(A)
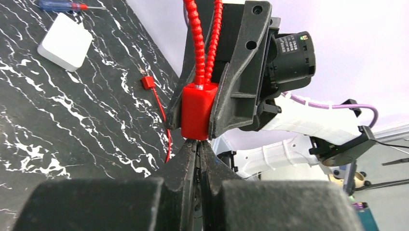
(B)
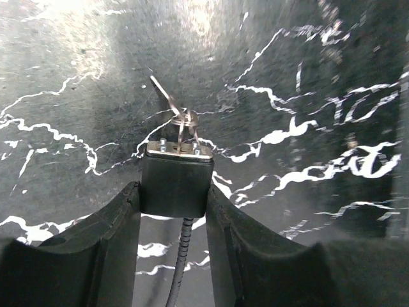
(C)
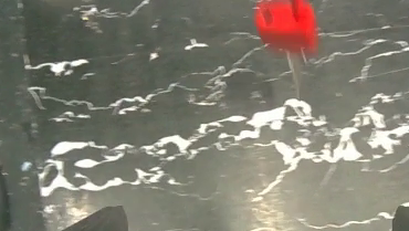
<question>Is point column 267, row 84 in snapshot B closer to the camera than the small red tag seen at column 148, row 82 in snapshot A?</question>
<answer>Yes.</answer>
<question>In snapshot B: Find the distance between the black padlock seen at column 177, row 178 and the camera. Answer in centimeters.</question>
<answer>12.8 cm.</answer>
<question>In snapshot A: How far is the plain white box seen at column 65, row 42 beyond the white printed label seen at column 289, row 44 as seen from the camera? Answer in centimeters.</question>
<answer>15.6 cm.</answer>
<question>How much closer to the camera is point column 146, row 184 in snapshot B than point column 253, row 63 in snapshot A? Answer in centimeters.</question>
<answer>4.7 cm.</answer>
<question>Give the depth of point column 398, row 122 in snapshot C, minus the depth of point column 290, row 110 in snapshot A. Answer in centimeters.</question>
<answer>5.7 cm.</answer>
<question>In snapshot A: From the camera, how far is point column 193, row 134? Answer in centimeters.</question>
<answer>12.4 cm.</answer>
